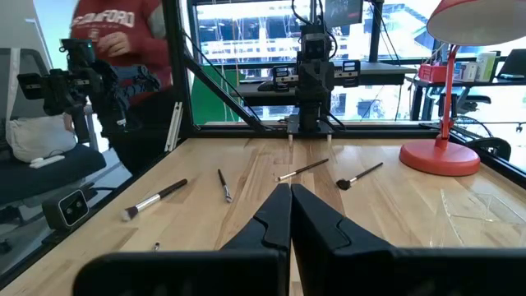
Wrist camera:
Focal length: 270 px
[request] Which direction, left or right in the image, do you nudge the black handle at (182, 183) to move it farther from the black-handled brush at (343, 184)?
[reply] left
[request] If you pull the silver ferrule at (149, 201) toward the centre of the photo, on which side of it are you, left or right?
[reply] right
[request] If this photo were flipped left-to-right, on which side would the silver ferrule at (149, 201) appear, right or left?
[reply] right
[request] If a reach ended at the black-handled brush at (343, 184) instead of the black handle at (182, 183), which way must the arm go to fix it, left or right?
[reply] left
